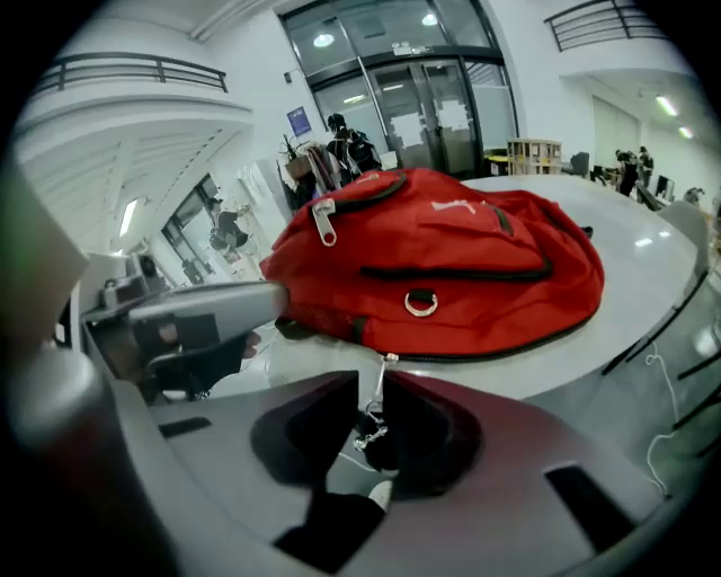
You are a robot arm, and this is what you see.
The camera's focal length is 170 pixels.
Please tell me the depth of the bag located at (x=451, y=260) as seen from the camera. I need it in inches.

It's 5.7 inches away.

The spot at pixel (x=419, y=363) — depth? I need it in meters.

Maybe 0.143 meters.

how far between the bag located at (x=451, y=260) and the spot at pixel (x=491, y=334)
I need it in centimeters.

My estimate is 7.3 centimeters.

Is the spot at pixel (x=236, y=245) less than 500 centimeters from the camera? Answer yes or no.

yes

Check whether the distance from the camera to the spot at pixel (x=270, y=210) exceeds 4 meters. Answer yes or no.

no

